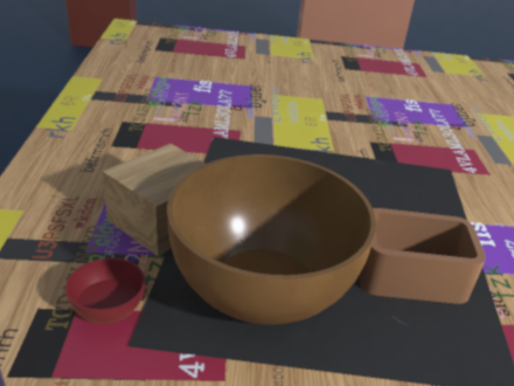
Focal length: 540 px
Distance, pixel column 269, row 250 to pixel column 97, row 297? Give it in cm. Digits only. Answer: 15.7
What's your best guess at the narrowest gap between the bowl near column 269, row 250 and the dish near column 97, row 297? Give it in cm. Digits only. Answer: 3.1
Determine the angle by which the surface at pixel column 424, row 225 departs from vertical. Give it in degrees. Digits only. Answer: 0
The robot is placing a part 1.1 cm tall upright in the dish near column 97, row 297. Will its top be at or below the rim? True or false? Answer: True
